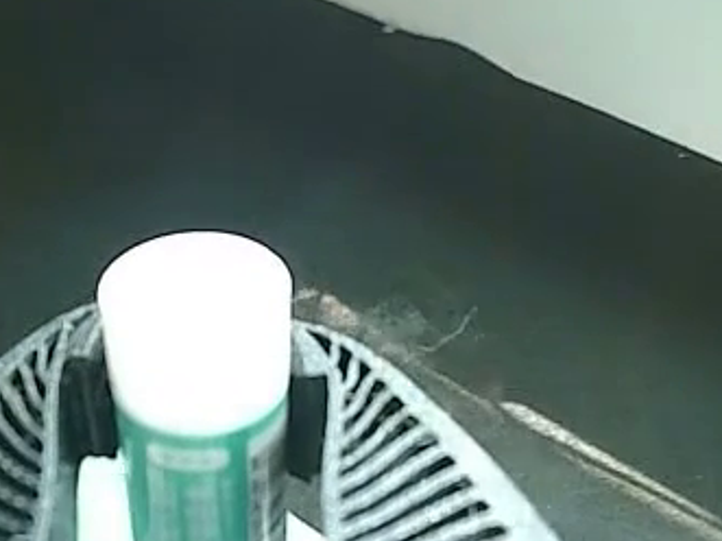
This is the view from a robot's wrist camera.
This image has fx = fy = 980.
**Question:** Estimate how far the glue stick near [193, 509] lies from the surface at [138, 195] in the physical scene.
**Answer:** 42.2 cm

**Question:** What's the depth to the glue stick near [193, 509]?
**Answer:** 12.5 cm

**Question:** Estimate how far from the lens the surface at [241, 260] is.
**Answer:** 12.8 cm

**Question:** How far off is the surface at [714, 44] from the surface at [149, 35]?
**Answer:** 33.5 cm

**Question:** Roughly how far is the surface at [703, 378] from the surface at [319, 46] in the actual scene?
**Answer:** 29.2 cm

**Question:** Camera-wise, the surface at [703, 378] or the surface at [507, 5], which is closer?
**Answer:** the surface at [703, 378]

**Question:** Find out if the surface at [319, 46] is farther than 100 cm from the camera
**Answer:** no

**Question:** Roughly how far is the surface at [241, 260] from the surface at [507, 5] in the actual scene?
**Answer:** 43.1 cm

